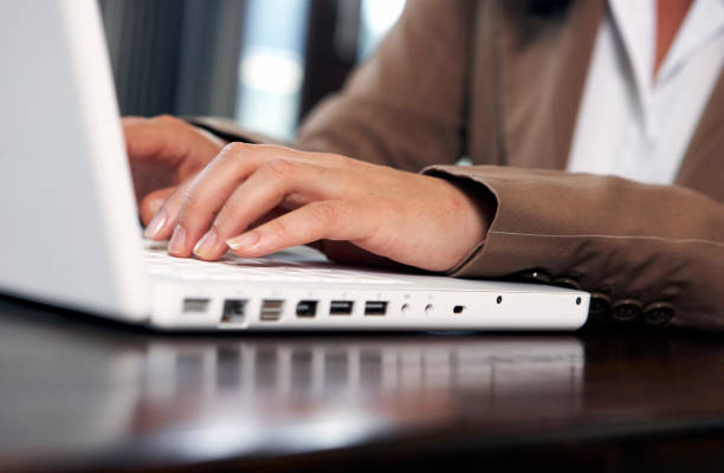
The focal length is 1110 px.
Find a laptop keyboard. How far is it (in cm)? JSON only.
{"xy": [263, 269], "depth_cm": 55.3}
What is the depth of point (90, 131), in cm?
44.0
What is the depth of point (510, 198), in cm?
60.1
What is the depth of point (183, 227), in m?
0.581
